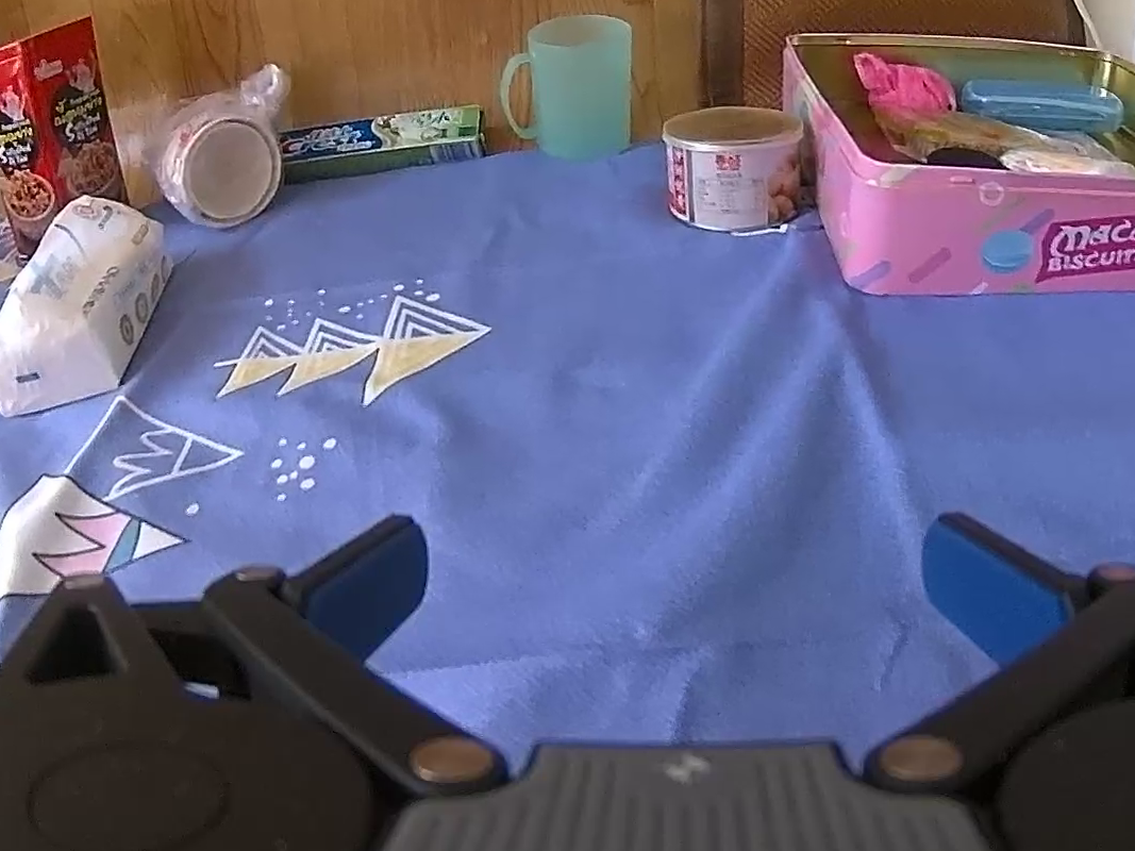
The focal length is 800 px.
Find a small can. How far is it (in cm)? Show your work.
Location: (733, 168)
Edges: (666, 170), (800, 170)
Span in the image = 800 - 666 = 134 px
Real span ~ 7.7 cm
Depth = focal length * real span / span in the image = 800 * 7.7 / 134 = 46.0 cm
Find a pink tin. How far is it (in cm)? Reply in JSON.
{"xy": [1071, 246], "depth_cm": 36.5}
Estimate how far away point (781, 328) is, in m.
0.350
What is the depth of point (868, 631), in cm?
22.7
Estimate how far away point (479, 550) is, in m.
0.254
